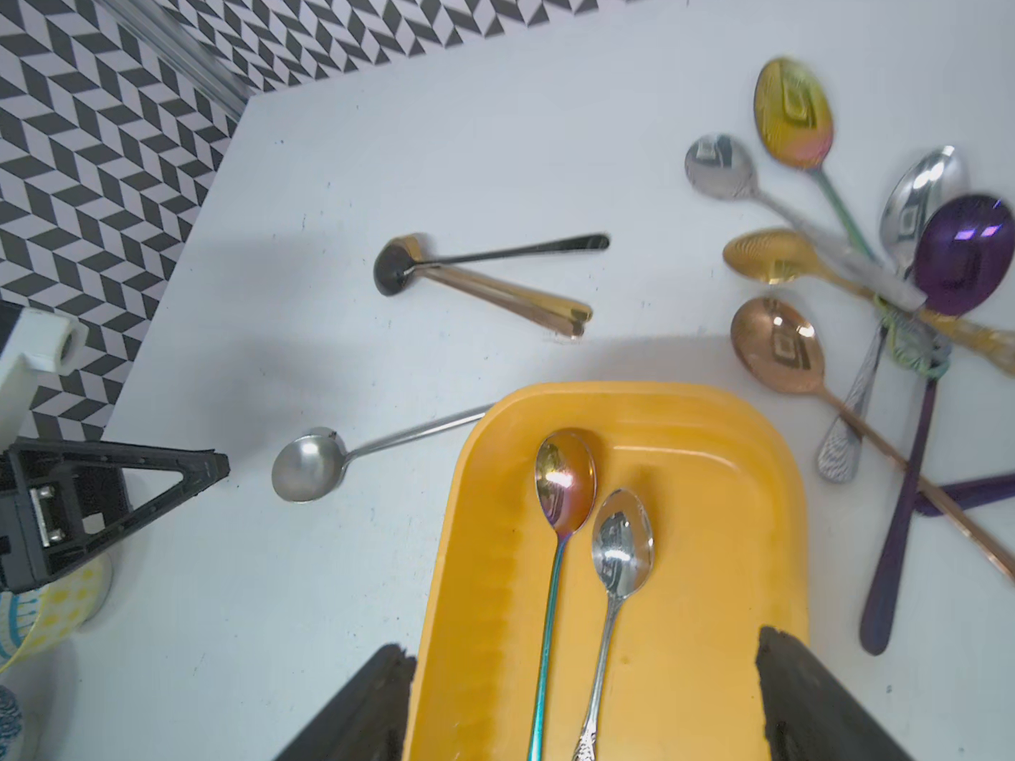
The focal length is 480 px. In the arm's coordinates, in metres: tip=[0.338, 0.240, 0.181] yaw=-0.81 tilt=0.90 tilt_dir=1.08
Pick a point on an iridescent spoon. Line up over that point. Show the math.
Iridescent spoon: pixel (565, 480)
Where the gripper would land: (681, 611)
Offset right in the picture ≈ -0.050 m
Offset up in the picture ≈ 0.058 m
Picture right, in the arm's axes = (cos(yaw), sin(yaw)) = (cos(-0.81), sin(-0.81)) = (0.689, -0.724)
Picture up, in the arm's axes = (-sin(yaw), cos(yaw)) = (0.724, 0.689)
Move = offset right × picture right + offset up × picture up = -0.050 × (0.689, -0.724) + 0.058 × (0.724, 0.689) = (0.008, 0.076) m
New position = tip + move = (0.338, 0.240) + (0.008, 0.076) = (0.346, 0.316) m
Length of the move = √(0.008² + 0.076²) = 0.076 m
Already lined up (within 0.02 m)? 0.076 ≥ 0.02, so no
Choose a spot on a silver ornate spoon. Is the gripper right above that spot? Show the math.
Silver ornate spoon: pixel (620, 545)
Where the gripper would land: (681, 611)
Offset right in the picture ≈ -0.024 m
Offset up in the picture ≈ 0.028 m
Picture right, in the arm's axes = (cos(yaw), sin(yaw)) = (cos(-0.81), sin(-0.81)) = (0.689, -0.724)
Picture up, in the arm's axes = (-sin(yaw), cos(yaw)) = (0.724, 0.689)
Move = offset right × picture right + offset up × picture up = -0.024 × (0.689, -0.724) + 0.028 × (0.724, 0.689) = (0.004, 0.037) m
New position = tip + move = (0.338, 0.240) + (0.004, 0.037) = (0.342, 0.277) m
Length of the move = √(0.004² + 0.037²) = 0.037 m
Lined up (within 0.02 m)? 0.037 ≥ 0.02, so no
